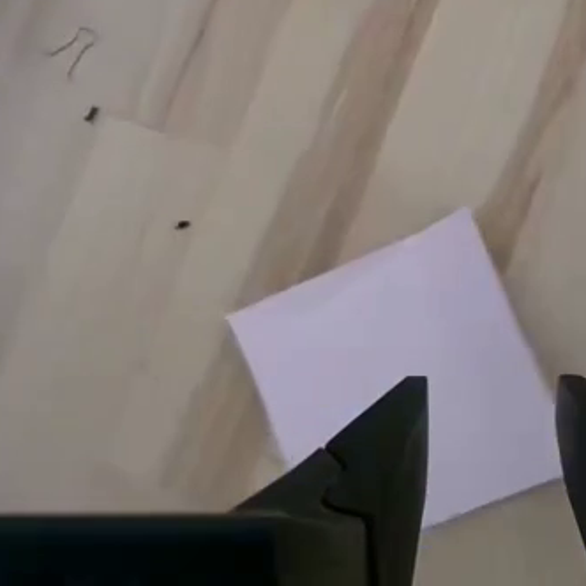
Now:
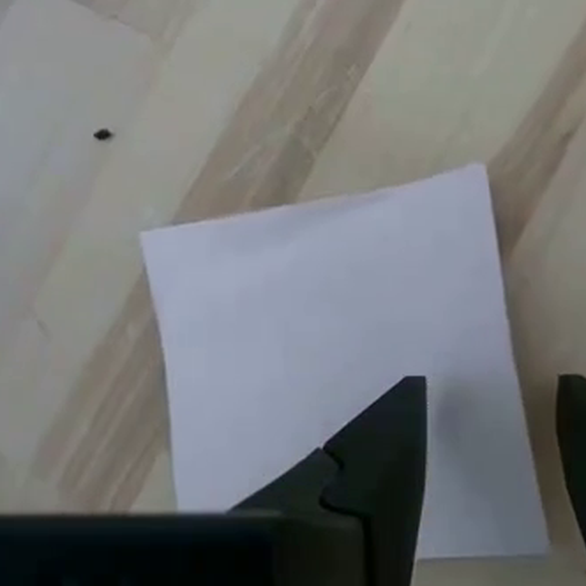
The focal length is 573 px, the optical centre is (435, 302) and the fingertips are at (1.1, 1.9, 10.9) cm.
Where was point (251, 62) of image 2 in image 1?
[293, 152]
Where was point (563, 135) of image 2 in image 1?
[531, 184]
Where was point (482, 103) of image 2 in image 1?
[467, 165]
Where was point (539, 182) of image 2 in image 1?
[517, 221]
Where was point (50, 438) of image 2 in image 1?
[167, 456]
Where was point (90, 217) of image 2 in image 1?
[178, 293]
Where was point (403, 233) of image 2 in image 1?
[421, 270]
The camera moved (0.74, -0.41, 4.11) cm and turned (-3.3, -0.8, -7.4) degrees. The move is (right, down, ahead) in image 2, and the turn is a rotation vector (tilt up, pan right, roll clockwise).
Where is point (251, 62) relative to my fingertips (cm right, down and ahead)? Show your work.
Same point in image 1: (293, 152)
Lens distortion: small
Without the rotation = (293, 152) rotated by (3.3, 0.8, 7.4) degrees = (322, 100)
Disparity in x = 322 - 251 = 71 px
Pixels from centre = 322 - 435 = -113 px
Depth = (focal length · move right - pixels from centre · move ahead) / disparity = (573 · 0.74 - (-113) · 4.11) / 71 = (424.02 - (-464.43)) / 71 = 888.45 / 71 = 12.5 cm
Right of the camera = (x - centre x) · depth / focal length = (251 - 435) · 12.5 / 573 = -4.0 cm
Down from the camera = (y - centre y) · depth / focal length = (62 - 302) · 12.5 / 573 = -5.2 cm
From the fingertips = (right, down, depth) - fingertips = (-4.0, -5.2, 12.5) - (1.1, 1.9, 10.9) = (-5.1, -7.1, 1.6) cm
Between the fingers? no
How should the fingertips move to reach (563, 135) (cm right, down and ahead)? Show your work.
Same point in image 1: (531, 184)
Lens distortion: small
Without the rotation = (531, 184) rotated by (3.3, 0.8, 7.4) degrees = (557, 163)
Disparity in y = 163 - 135 = 28 px
Pixels from centre = 163 - 302 = -139 px
Depth = (focal length · move down - pixels from centre · move ahead) / disparity = (573 · (-0.41) - (-139) · 4.11) / 28 = (-234.93 - (-571.29)) / 28 = 336.36 / 28 = 12.0 cm
Right of the camera = (x - centre x) · depth / focal length = (563 - 435) · 12.0 / 573 = 2.7 cm
Down from the camera = (y - centre y) · depth / focal length = (135 - 302) · 12.0 / 573 = -3.5 cm
From the fingertips = (right, down, depth) - fingertips = (2.7, -3.5, 12.0) - (1.1, 1.9, 10.9) = (1.6, -5.4, 1.1) cm
Between the fingers? no
